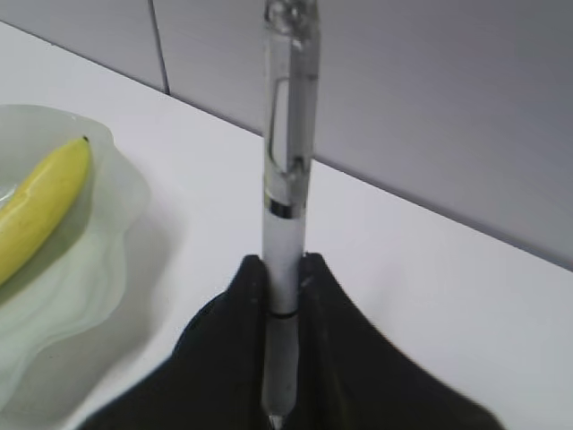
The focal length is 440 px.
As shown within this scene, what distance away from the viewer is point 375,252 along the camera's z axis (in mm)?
311

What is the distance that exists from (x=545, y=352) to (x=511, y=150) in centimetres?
13.0

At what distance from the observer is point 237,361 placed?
0.072m

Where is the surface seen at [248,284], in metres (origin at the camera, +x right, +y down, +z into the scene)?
(-0.009, 0.020, 0.100)

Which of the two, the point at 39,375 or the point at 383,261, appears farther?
the point at 383,261

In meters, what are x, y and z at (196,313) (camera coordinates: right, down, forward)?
(-0.056, 0.070, 0.267)

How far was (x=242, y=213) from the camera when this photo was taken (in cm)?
32.6

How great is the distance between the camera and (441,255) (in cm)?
31.4

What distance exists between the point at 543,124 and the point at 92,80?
0.362 metres

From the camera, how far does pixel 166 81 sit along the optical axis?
0.403 meters

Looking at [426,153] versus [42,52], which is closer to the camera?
[426,153]

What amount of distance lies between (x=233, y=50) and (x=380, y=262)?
19.8 cm

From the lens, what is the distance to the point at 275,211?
4.14 inches

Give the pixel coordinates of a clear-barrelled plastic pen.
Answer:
(286, 179)

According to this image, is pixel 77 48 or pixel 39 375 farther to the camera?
pixel 77 48

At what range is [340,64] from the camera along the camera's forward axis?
1.015 ft

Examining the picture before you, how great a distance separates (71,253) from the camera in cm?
29.7

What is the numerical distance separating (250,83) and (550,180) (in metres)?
0.231
